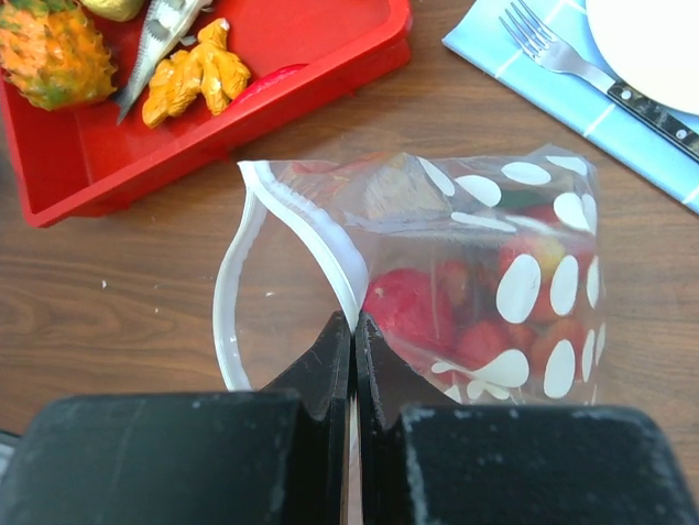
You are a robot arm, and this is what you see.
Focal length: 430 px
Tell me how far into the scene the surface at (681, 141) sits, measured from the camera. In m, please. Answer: 0.296
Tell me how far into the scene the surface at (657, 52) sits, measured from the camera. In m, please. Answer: 0.301
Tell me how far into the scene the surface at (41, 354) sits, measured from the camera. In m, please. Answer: 0.570
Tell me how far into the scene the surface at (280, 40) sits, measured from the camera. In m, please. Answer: 0.426
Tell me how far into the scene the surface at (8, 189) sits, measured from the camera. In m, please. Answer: 0.595
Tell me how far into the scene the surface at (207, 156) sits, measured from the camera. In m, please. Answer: 0.444
